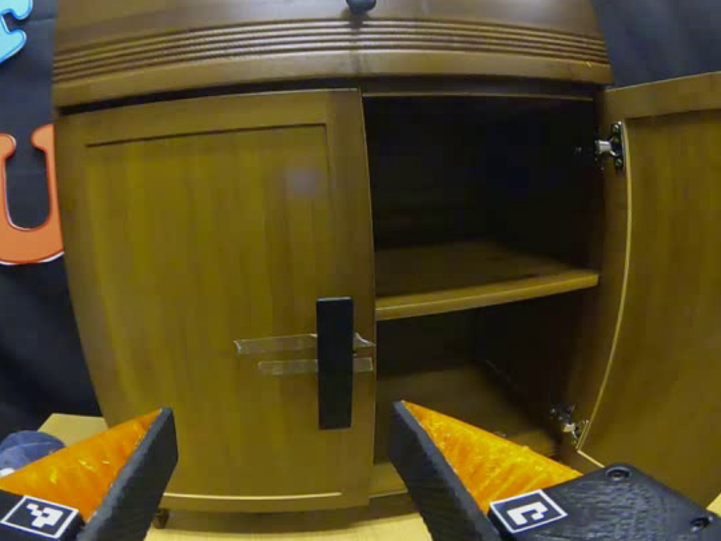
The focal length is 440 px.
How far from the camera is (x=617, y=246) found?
375 mm

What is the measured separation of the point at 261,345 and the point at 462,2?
392 millimetres

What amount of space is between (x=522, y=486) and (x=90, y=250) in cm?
34.7

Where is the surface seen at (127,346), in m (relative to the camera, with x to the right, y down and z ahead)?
(-0.202, 0.082, 0.333)

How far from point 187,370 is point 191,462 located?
0.458ft

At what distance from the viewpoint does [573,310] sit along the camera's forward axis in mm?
467

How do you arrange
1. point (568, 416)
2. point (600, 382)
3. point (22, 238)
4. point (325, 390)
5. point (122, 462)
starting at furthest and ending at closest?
point (22, 238), point (568, 416), point (600, 382), point (325, 390), point (122, 462)

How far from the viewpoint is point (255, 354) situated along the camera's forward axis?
14.03 inches

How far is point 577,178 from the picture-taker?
42.3cm

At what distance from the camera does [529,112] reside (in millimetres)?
465

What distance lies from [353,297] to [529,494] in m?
0.278

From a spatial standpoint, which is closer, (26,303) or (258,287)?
(258,287)

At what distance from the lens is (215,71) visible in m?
0.283

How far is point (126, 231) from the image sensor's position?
30.5cm

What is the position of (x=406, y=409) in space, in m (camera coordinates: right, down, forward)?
(0.018, 0.058, 0.150)

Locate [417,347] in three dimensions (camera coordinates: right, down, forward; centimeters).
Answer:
(10.6, 16.0, 76.5)

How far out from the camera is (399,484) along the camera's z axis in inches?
18.24

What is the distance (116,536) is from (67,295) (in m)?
0.747

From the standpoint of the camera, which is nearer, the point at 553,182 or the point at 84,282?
the point at 84,282

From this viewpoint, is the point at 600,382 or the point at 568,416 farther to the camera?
the point at 568,416

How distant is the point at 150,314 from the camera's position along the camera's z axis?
1.078 feet

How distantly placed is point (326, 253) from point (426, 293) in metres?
0.115

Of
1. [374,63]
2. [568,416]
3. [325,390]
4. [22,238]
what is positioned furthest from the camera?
[22,238]
